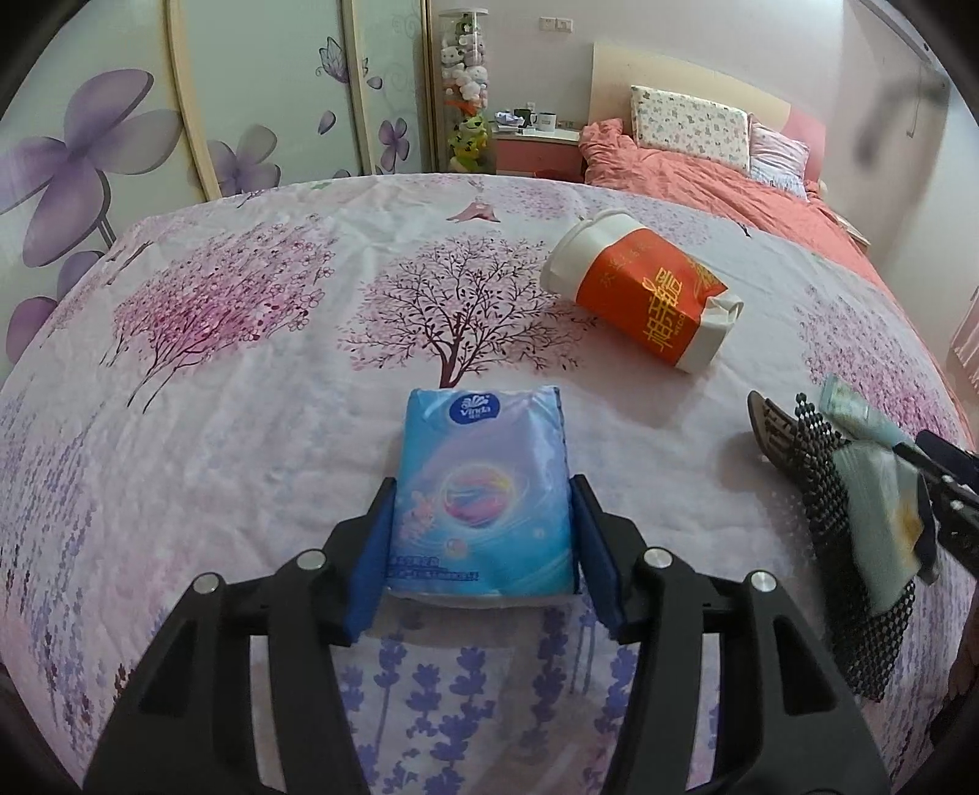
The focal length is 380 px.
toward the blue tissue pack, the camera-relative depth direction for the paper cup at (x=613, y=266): closer
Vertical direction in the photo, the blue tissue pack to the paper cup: up.
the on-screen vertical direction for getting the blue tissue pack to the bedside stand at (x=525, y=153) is up
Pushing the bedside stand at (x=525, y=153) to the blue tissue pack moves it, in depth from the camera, closer
